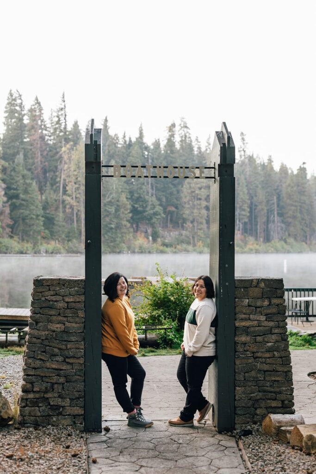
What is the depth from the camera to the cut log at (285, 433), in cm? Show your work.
Edges: (286, 426), (286, 443)
Real size parallel to the image plane ≈ 15.5 cm
Size in the image = 443 − 426 = 17 px
Focal length ≈ 530 px
Distance from the camera = focal length × real size / size in the image = 530 × 15.5 / 17 = 483.2 cm
